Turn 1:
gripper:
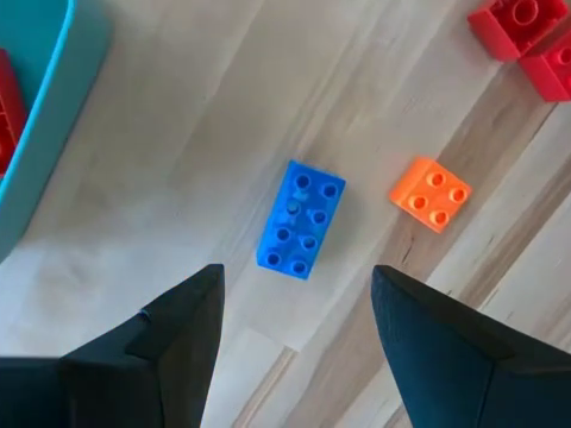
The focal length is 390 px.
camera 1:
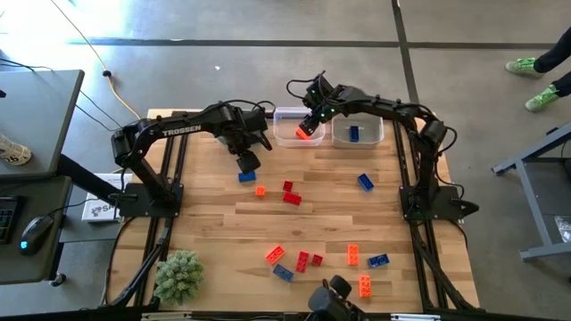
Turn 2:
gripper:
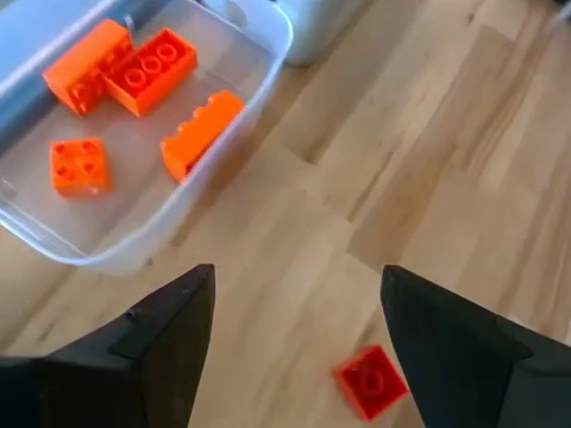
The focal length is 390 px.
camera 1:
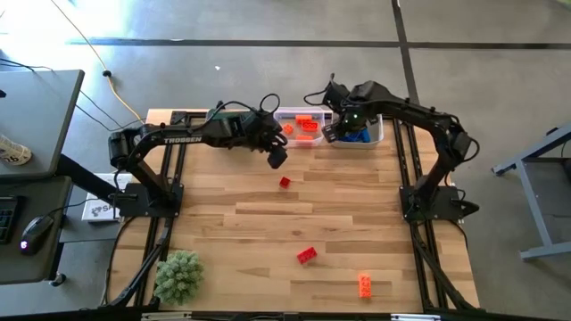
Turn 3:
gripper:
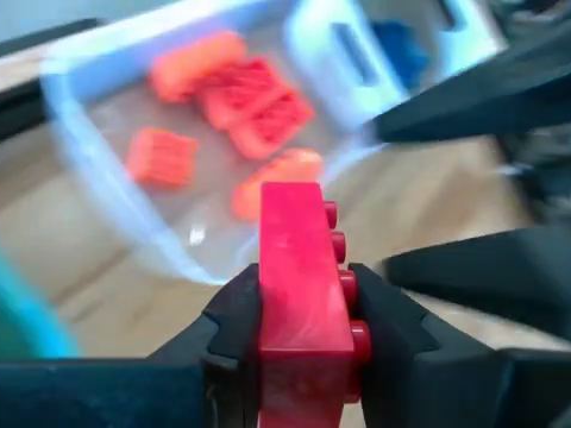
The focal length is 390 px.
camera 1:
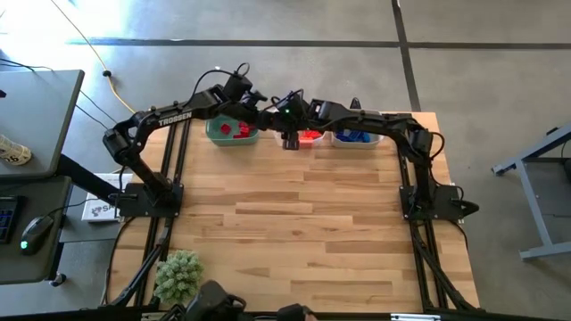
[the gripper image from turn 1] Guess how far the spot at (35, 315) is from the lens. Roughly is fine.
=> Around 242mm.
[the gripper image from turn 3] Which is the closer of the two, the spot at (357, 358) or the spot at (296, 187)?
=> Closer: the spot at (357, 358)
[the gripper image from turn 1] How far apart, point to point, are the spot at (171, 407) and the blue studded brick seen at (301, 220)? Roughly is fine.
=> My estimate is 163mm.
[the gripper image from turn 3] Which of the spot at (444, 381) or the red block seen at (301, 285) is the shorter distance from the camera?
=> That's the spot at (444, 381).
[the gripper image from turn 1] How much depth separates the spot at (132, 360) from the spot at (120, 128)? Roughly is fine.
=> About 162mm further away.
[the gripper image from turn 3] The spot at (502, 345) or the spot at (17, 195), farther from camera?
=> The spot at (502, 345) is deeper.
